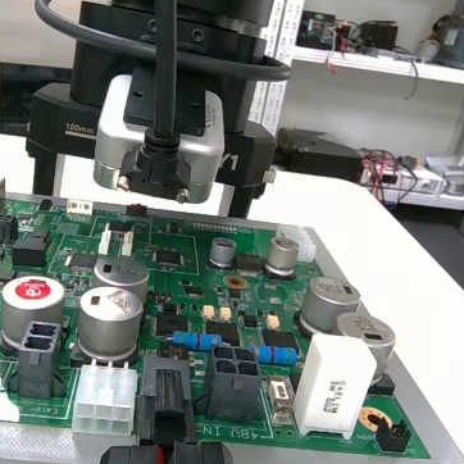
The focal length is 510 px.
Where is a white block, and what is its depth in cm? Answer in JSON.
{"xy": [335, 383], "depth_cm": 11.3}
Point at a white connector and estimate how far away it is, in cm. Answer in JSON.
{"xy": [107, 403], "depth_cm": 11.3}
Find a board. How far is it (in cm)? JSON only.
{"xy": [183, 317], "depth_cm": 16.4}
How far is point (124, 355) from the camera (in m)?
0.138
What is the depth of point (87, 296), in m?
0.142
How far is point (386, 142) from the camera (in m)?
2.749
